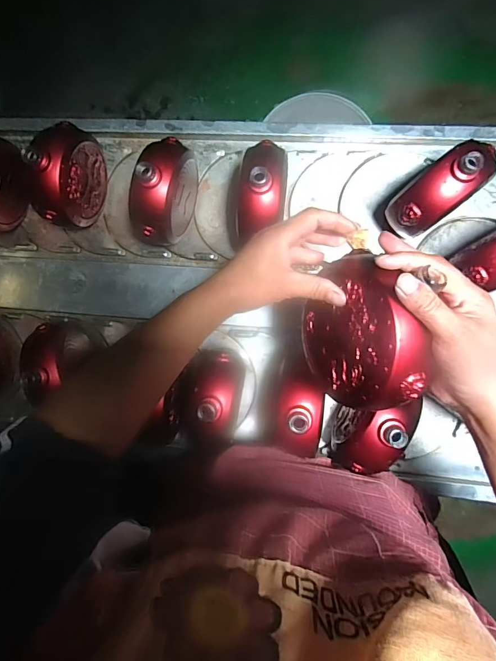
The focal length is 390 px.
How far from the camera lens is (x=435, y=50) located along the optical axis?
124.6 centimetres

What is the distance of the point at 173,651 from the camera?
176 millimetres

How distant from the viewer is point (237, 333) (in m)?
0.613

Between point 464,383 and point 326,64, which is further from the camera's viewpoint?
point 326,64

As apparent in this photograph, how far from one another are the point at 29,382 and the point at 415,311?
17.46 inches

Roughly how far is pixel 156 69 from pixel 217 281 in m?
1.273

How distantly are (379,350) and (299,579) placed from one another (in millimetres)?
166

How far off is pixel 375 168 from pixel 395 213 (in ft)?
0.396

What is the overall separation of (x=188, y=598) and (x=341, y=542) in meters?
0.121

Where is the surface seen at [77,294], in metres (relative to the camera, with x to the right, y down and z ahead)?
(-0.274, -0.061, 0.611)

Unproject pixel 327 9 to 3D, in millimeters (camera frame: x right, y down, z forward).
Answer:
(263, -1068, 1230)

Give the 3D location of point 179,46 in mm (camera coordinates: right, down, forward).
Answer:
(-231, -965, 1245)

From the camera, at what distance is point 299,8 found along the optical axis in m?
1.228

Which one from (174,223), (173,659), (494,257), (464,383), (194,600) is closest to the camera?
(173,659)

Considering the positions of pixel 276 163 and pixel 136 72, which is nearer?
pixel 276 163

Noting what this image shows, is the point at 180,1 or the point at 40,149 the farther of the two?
the point at 180,1

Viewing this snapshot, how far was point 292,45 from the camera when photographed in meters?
1.280

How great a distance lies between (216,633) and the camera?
0.190m

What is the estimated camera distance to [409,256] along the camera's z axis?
0.303 m

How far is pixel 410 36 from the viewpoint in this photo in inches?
49.14

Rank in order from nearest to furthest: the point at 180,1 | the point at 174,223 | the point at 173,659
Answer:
1. the point at 173,659
2. the point at 174,223
3. the point at 180,1

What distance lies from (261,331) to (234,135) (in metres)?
0.311

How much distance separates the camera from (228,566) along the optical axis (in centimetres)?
23.7
